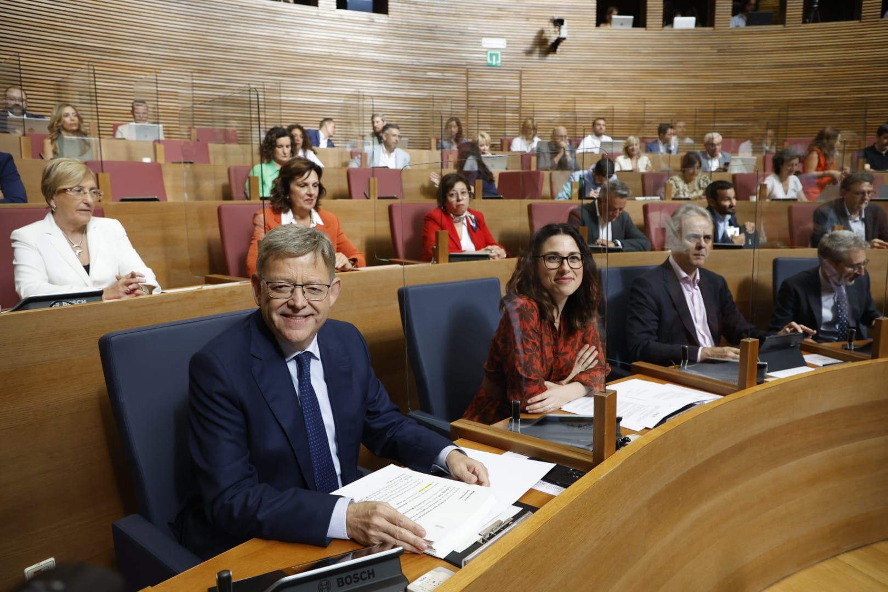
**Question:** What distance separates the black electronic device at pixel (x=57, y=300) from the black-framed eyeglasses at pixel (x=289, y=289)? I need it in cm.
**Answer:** The black electronic device at pixel (x=57, y=300) and the black-framed eyeglasses at pixel (x=289, y=289) sit about 86 cm from each other.

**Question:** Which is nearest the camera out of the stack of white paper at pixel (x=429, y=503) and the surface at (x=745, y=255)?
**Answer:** Of the stack of white paper at pixel (x=429, y=503) and the surface at (x=745, y=255), nearest the camera position is the stack of white paper at pixel (x=429, y=503).

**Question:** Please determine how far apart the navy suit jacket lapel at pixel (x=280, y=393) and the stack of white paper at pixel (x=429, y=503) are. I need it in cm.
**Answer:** From the navy suit jacket lapel at pixel (x=280, y=393) to the stack of white paper at pixel (x=429, y=503) it is 38 cm.

